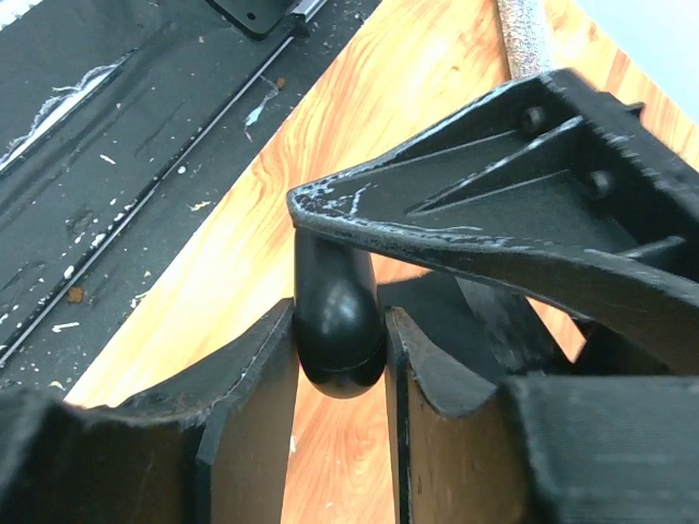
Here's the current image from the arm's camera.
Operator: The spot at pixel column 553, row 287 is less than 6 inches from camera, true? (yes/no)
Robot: Yes
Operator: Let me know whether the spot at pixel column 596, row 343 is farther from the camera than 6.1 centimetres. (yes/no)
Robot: Yes
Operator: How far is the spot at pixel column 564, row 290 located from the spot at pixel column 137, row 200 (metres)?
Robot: Looks like 0.260 metres.
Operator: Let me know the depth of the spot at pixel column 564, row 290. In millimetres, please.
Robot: The depth is 100 millimetres.
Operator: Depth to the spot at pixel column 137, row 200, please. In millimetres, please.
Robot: It's 287 millimetres away.
